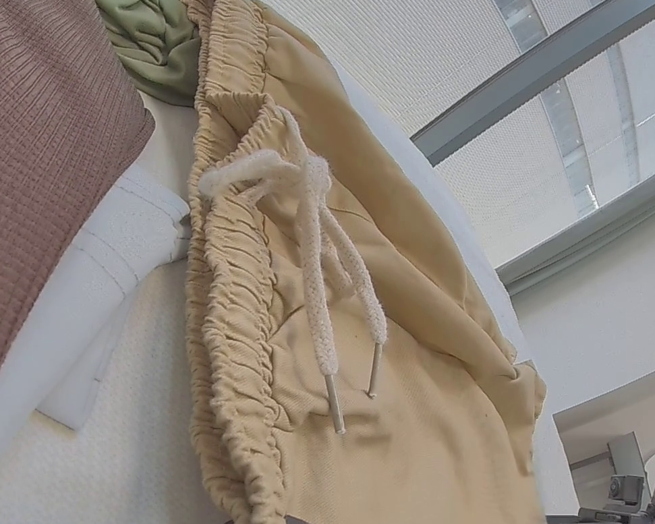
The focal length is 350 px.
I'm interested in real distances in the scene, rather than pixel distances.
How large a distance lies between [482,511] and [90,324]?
0.765 ft

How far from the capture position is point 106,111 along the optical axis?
0.10 meters

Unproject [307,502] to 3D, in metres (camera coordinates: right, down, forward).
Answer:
(-0.004, 0.071, 0.088)

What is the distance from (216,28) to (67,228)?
0.482ft

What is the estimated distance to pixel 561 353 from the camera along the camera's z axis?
1755mm

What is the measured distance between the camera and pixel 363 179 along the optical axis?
0.636 ft

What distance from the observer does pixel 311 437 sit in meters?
0.10

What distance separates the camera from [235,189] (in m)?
0.12

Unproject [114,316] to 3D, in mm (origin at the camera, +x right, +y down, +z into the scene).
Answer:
(-55, 12, 79)

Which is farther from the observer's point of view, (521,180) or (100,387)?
(521,180)

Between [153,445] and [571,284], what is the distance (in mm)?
2279

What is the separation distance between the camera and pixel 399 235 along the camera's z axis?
0.696 feet

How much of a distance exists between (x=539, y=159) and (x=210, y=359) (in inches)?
72.87

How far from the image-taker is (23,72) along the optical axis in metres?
0.07

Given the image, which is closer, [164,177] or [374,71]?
[164,177]

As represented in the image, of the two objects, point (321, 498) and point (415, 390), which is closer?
point (321, 498)

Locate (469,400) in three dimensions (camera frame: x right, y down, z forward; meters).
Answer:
(0.105, 0.093, 0.232)

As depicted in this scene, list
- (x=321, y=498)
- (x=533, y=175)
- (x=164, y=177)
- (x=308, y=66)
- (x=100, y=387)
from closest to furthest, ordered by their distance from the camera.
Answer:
(x=100, y=387)
(x=321, y=498)
(x=164, y=177)
(x=308, y=66)
(x=533, y=175)

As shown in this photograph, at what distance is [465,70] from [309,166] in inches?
58.48

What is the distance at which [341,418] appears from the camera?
112 mm

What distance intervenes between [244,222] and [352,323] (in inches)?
2.66

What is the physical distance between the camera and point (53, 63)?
80 millimetres

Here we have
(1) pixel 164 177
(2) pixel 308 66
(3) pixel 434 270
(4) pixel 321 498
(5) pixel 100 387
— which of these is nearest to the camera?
(5) pixel 100 387
